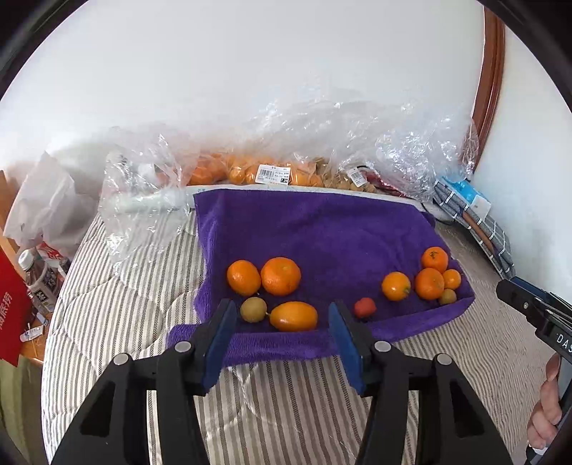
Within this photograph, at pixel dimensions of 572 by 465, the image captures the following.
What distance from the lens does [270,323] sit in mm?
196

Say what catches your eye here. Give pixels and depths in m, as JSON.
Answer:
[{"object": "small green fruit", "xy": [253, 310], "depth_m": 0.189}, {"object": "oval orange fruit", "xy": [294, 316], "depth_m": 0.181}, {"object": "small red fruit", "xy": [364, 307], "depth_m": 0.206}, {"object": "purple towel", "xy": [321, 228], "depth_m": 0.304}]

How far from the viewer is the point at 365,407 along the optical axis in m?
0.15

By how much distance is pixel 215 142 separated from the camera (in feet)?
1.21

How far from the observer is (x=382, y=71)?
12.84 inches

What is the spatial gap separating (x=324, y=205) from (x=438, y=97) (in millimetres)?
483

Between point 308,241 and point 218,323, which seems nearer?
point 218,323

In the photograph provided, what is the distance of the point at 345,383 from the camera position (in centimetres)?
16.8

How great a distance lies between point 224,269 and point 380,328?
159mm

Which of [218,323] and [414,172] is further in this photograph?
[414,172]

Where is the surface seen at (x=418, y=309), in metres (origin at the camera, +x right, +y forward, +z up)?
(0.168, 0.227, -0.076)

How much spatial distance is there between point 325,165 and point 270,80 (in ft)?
0.65

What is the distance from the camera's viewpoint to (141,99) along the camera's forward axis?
0.28 m

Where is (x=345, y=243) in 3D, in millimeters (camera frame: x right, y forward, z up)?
(86, 291, 7)

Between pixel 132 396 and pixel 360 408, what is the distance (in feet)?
0.60

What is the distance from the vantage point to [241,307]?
0.19 metres

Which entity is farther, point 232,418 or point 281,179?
point 281,179

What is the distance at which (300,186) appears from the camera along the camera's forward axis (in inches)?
13.09
